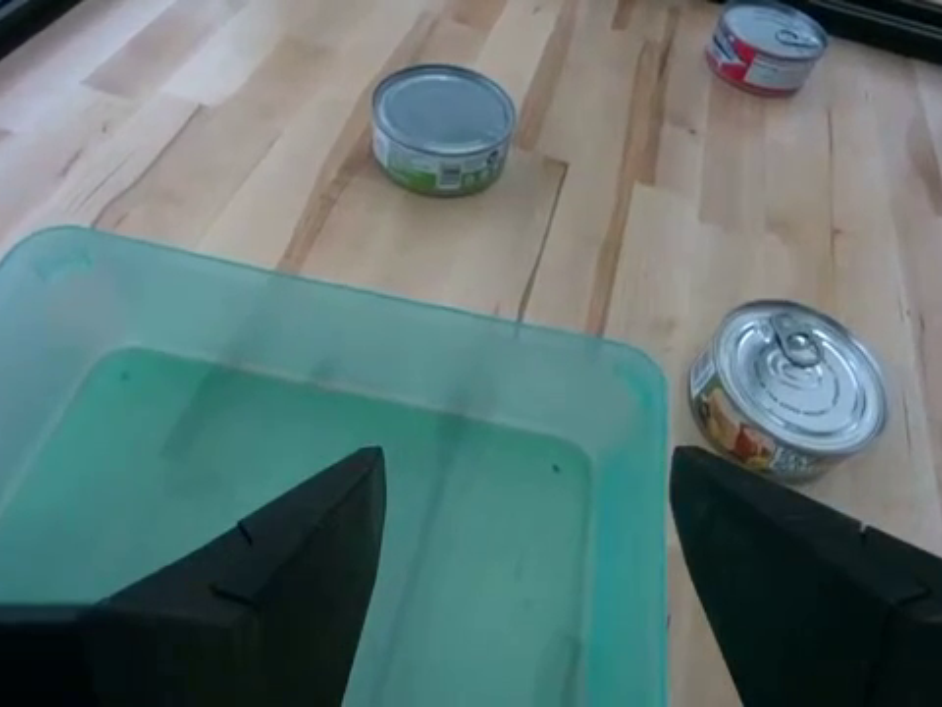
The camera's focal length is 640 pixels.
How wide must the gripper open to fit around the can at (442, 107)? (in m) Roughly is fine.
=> Something like 0.08 m.
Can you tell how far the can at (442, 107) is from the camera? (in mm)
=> Roughly 375 mm.
